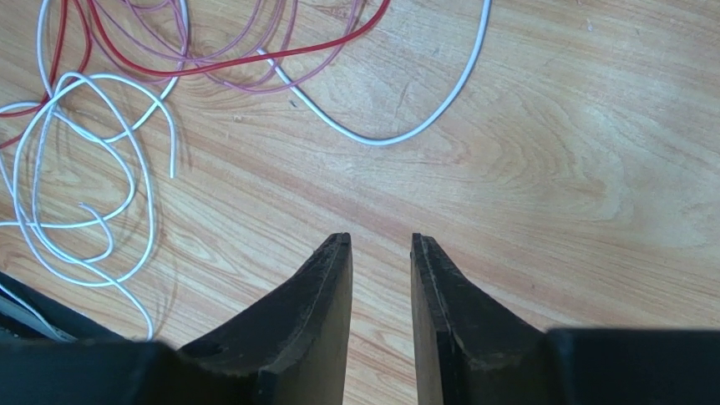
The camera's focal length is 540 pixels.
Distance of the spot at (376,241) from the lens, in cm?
23 centimetres
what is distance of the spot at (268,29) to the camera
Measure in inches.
8 inches
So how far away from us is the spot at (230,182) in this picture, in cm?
24 centimetres
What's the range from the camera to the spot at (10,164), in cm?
29 centimetres
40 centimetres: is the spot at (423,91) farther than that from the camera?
no
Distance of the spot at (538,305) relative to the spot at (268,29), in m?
0.15 metres
